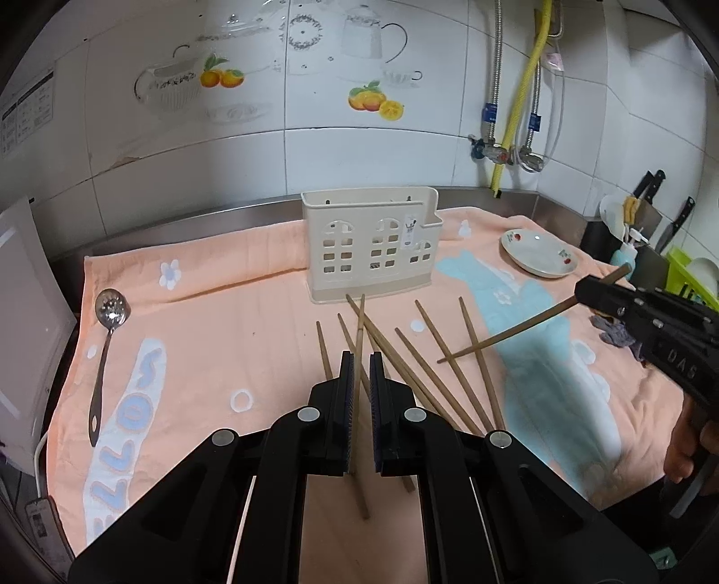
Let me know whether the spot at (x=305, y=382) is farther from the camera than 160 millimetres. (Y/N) Y
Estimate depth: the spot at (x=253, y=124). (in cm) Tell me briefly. From where the picture was taken, the spot at (x=253, y=124) is about 32.7 centimetres away.
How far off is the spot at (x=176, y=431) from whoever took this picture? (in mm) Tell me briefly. The range from the camera to the spot at (x=176, y=431) is 204 millimetres.
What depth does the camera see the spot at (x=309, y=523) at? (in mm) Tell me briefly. In camera coordinates, the spot at (x=309, y=523) has a depth of 159 millimetres.
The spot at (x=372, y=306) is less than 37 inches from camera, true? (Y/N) Y
